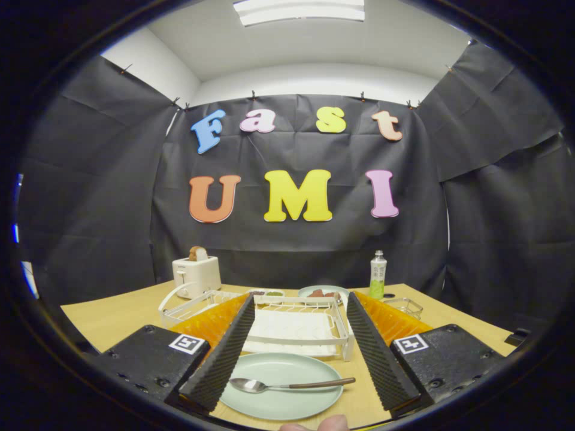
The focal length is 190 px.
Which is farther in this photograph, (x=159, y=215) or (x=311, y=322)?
(x=159, y=215)

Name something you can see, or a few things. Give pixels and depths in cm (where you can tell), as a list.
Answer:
- toaster (196, 274): 59.6 cm
- white dish rack (297, 326): 40.4 cm
- white wire basket (187, 308)
- table (112, 317)
- small clear box (405, 306)
- bottle (377, 275): 61.7 cm

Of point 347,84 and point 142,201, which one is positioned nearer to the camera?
point 142,201

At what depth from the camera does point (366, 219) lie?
3.094 feet

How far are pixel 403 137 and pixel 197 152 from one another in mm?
1307

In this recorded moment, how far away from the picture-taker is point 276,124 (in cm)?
105.3

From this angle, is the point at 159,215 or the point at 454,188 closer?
the point at 454,188

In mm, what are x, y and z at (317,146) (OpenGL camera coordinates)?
(167, 457, -1035)

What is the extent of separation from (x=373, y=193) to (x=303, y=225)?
427mm

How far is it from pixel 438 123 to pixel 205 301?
1615mm

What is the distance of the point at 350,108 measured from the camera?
1.065m

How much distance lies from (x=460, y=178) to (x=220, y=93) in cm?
174.1

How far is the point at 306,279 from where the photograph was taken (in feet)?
3.000

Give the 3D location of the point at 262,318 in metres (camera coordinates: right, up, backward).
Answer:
(-0.076, -0.322, -0.457)

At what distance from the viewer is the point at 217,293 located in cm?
52.4

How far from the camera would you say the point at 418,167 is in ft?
3.091

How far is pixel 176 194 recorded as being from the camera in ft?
3.240

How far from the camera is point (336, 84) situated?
1.104 m
